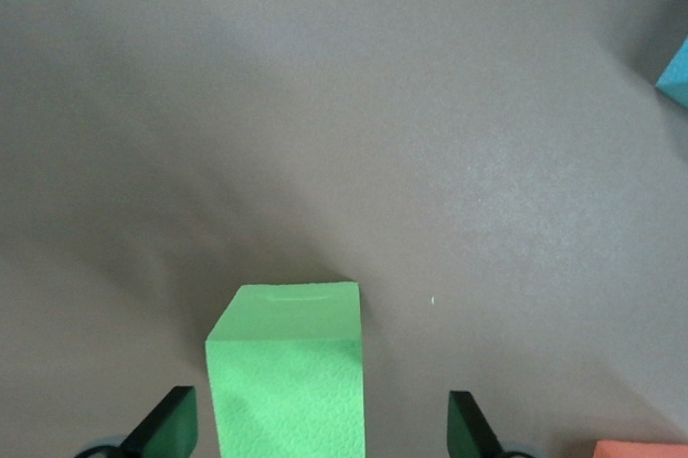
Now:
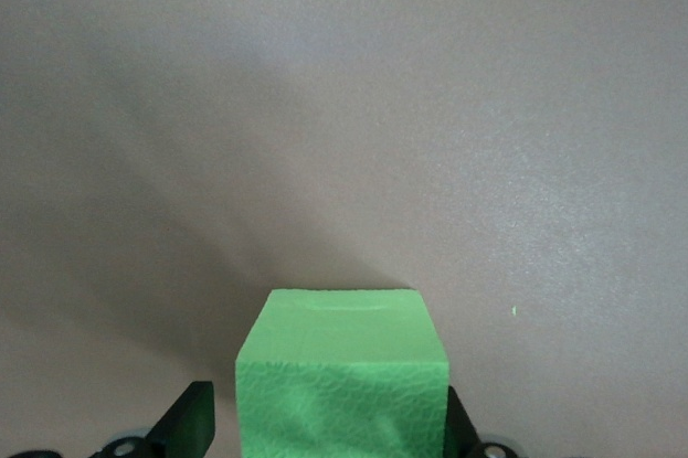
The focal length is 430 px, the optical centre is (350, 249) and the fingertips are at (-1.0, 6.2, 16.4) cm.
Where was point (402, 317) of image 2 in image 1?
[338, 304]
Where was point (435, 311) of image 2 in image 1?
[369, 300]
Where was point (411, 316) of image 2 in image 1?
[345, 304]
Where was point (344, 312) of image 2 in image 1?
[293, 300]
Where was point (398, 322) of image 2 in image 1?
[332, 309]
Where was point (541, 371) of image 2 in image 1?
[455, 349]
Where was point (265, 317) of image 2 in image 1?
[232, 307]
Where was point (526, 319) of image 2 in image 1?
[441, 307]
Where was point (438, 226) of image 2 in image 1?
[378, 224]
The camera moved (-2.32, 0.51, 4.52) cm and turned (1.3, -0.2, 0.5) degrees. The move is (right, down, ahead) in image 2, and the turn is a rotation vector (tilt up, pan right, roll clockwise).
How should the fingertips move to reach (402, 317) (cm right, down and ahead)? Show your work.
Match in image 1: (338, 304)
Lens distortion: small
Without the rotation = (338, 304) rotated by (-1.3, 0.2, -0.5) degrees = (340, 314)
Disparity in x = 340 - 402 = -62 px
Pixels from centre = 340 - 350 = -10 px
Depth = (focal length * move right - pixels from centre * move ahead) / disparity = (430 * (-2.32) - (-10) * 4.52) / (-62) = (-997.6 - (-45.2)) / (-62) = -952.4 / (-62) = 15.4 cm
Right of the camera = (x - centre x) * depth / focal length = (402 - 350) * 15.4 / 430 = 1.9 cm
Down from the camera = (y - centre y) * depth / focal length = (317 - 249) * 15.4 / 430 = 2.4 cm
Offset = (right, down, depth) - fingertips = (1.9, 2.4, 15.4) - (-1.0, 6.2, 16.4) = (2.9, -3.8, -1.0) cm
Between the fingers? no
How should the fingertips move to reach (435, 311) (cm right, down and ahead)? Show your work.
Match in image 1: (369, 300)
Lens distortion: small
Without the rotation = (369, 300) rotated by (-1.3, 0.2, -0.5) degrees = (371, 310)
Disparity in x = 371 - 435 = -64 px
Pixels from centre = 371 - 350 = 21 px
Depth = (focal length * move right - pixels from centre * move ahead) / disparity = (430 * (-2.32) - 21 * 4.52) / (-64) = (-997.6 - 94.92) / (-64) = -1092.52 / (-64) = 17.1 cm
Right of the camera = (x - centre x) * depth / focal length = (435 - 350) * 17.1 / 430 = 3.4 cm
Down from the camera = (y - centre y) * depth / focal length = (311 - 249) * 17.1 / 430 = 2.5 cm
Offset = (right, down, depth) - fingertips = (3.4, 2.5, 17.1) - (-1.0, 6.2, 16.4) = (4.4, -3.7, 0.7) cm
Between the fingers? no
